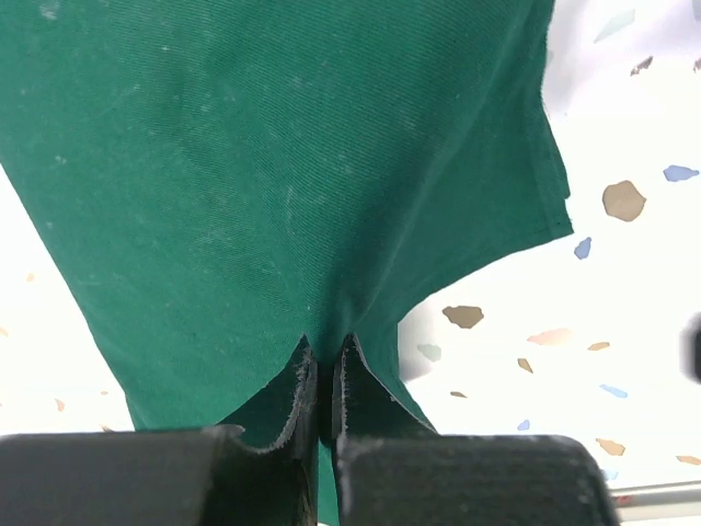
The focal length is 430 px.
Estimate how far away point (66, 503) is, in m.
0.030
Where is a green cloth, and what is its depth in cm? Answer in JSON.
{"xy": [244, 175], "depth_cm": 16.4}
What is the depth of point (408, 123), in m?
0.124
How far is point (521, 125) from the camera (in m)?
0.155
